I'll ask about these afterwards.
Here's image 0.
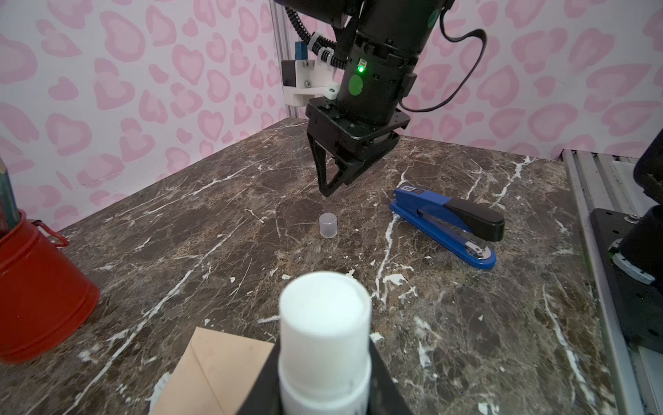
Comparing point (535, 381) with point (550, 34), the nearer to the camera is point (535, 381).
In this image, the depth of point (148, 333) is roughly 0.248 metres.
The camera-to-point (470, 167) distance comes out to 0.454 metres.
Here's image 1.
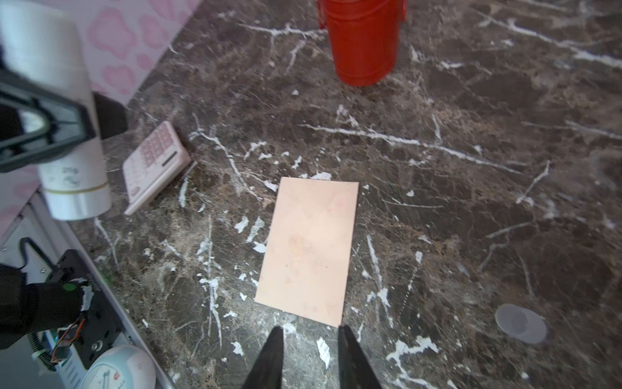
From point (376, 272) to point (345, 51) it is 0.258 metres.
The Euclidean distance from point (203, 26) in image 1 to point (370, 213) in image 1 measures 0.525 metres.
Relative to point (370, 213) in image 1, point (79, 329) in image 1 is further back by 0.059 metres.
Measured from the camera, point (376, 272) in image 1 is 0.250 metres away.
